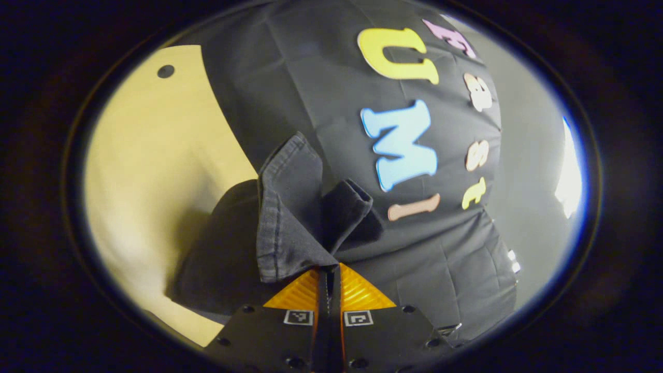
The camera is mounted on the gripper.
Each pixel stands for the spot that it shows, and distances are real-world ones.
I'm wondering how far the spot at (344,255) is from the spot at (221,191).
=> 88.1 cm
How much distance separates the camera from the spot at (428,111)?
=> 51.6 cm
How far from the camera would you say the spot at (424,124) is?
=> 54.2 cm
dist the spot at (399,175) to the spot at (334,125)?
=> 34.7 cm
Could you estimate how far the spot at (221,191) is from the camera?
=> 31.7 cm
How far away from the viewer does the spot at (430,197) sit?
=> 75.1 cm
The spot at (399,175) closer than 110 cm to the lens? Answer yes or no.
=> yes
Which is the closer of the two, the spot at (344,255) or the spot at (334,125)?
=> the spot at (334,125)
